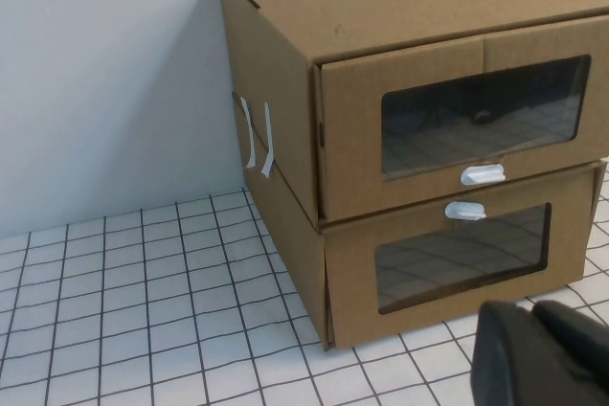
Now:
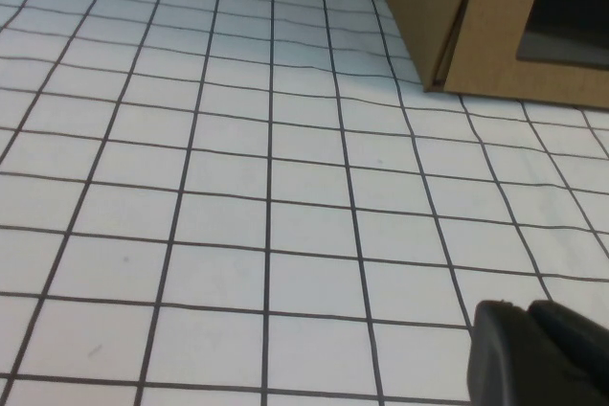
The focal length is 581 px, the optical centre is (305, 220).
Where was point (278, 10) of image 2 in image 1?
[196, 302]
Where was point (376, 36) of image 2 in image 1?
[278, 300]
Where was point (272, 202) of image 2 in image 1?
out of view
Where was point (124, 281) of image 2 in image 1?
out of view
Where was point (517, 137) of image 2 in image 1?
[401, 374]
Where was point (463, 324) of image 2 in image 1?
out of view
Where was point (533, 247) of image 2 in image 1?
out of view
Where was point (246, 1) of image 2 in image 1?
[170, 302]
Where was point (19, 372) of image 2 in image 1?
out of view
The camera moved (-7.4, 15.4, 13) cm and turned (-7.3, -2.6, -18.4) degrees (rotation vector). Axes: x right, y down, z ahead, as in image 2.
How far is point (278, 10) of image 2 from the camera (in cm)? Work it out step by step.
Match in image 1: (196, 302)
Lens distortion: small
Corrected for the turn = (196, 302) rotated by (7.3, 2.6, 18.4) degrees = (215, 195)
Disparity in y = 195 − 10 = 185 px
Pixels from centre = 195 − 220 = -25 px
Depth = (focal length × move down − pixels from centre × move ahead) / disparity = (581 × 15.4 − (-25) × 13) / 185 = (8947.4 − (-325)) / 185 = 9272.4 / 185 = 50.1 cm
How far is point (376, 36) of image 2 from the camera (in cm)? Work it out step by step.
Match in image 1: (278, 300)
Lens distortion: small
Corrected for the turn = (278, 300) rotated by (7.3, 2.6, 18.4) degrees = (292, 218)
Disparity in y = 218 − 36 = 182 px
Pixels from centre = 218 − 220 = -2 px
Depth = (focal length × move down − pixels from centre × move ahead) / disparity = (581 × 15.4 − (-2) × 13) / 182 = (8947.4 − (-26)) / 182 = 8973.4 / 182 = 49.3 cm
